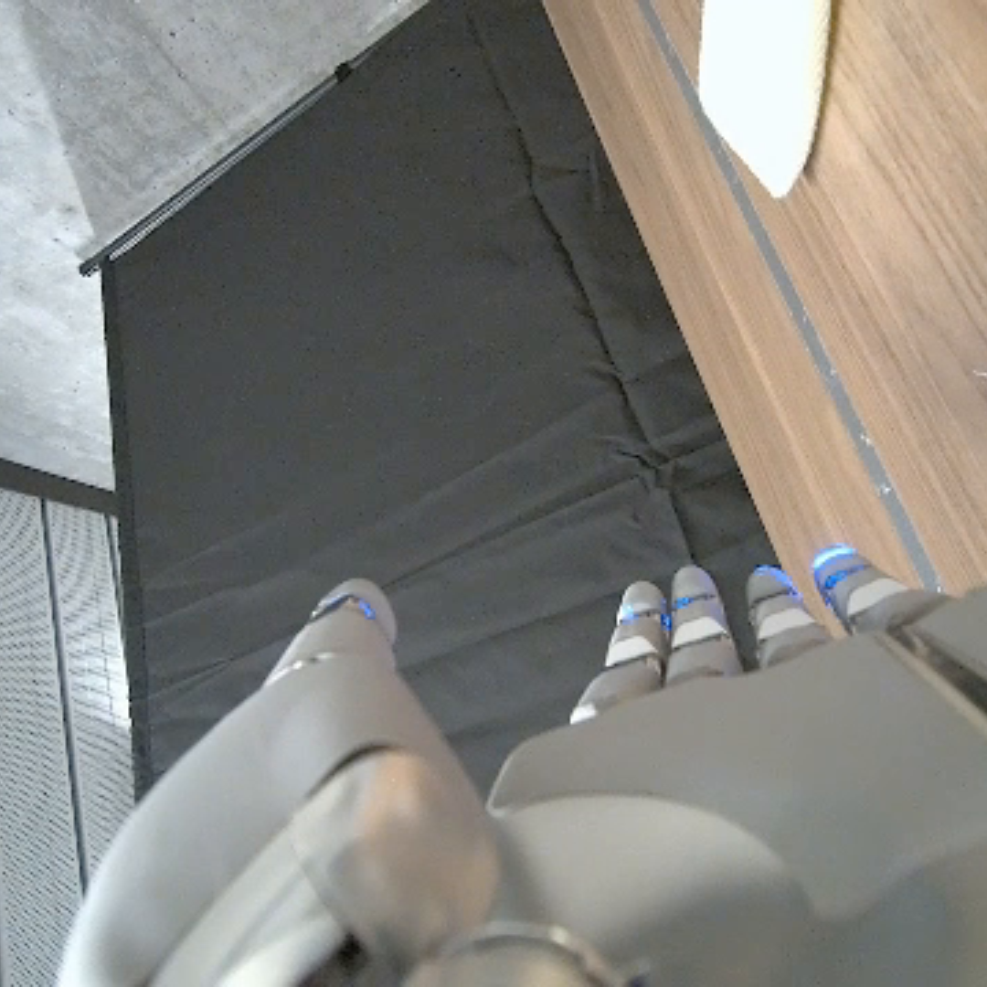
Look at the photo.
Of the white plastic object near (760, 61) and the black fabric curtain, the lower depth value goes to the white plastic object.
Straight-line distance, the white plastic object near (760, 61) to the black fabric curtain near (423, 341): 64.7 centimeters.
